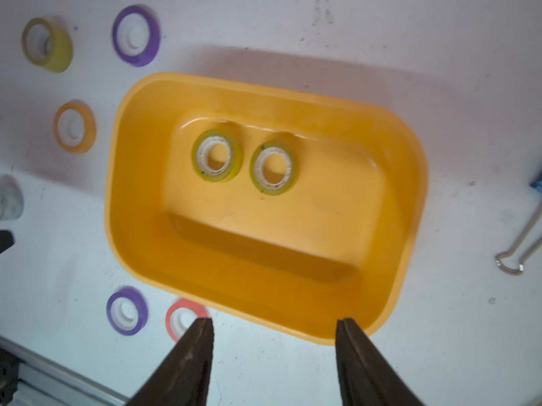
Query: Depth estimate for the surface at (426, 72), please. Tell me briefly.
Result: The depth is 19.4 centimetres.
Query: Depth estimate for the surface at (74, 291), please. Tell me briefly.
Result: The depth is 30.4 centimetres.
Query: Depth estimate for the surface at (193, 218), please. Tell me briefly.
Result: The depth is 25.5 centimetres.
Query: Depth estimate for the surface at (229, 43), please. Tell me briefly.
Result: The depth is 23.1 centimetres.
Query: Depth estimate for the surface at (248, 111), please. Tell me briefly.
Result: The depth is 20.6 centimetres.
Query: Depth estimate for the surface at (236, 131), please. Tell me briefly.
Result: The depth is 23.5 centimetres.
